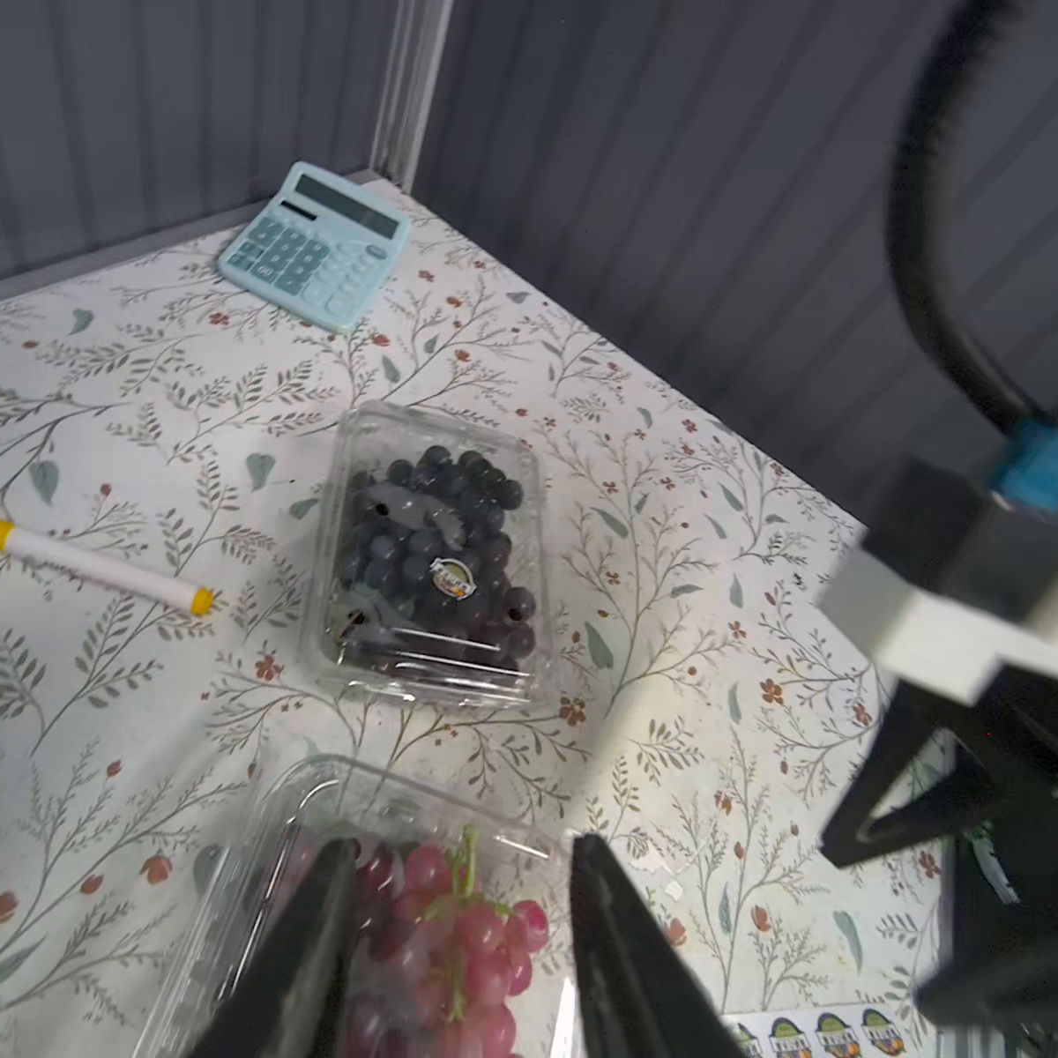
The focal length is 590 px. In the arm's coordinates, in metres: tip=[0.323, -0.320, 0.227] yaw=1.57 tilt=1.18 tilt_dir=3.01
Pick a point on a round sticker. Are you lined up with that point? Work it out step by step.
Round sticker: pixel (454, 579)
Going straight down, the gripper lands at: (310, 978)
Error right in the picture ≈ 0.042 m
Error up in the picture ≈ 0.153 m
Picture right, in the arm's axes = (cos(yaw), sin(yaw)) = (cos(1.57), sin(1.57)) = (0.001, 1.000)
Picture up, in the arm's axes = (-sin(yaw), cos(yaw)) = (-1.000, 0.001)
Move = error right × picture right + error up × picture up = 0.042 × (0.001, 1.000) + 0.153 × (-1.000, 0.001) = (-0.153, 0.042) m
New position = tip + move = (0.323, -0.320) + (-0.153, 0.042) = (0.170, -0.278) m
Distance to move = √((-0.153)² + 0.042²) = 0.159 m
Lined up (within 0.02 m)? 0.159 ≥ 0.02, so no
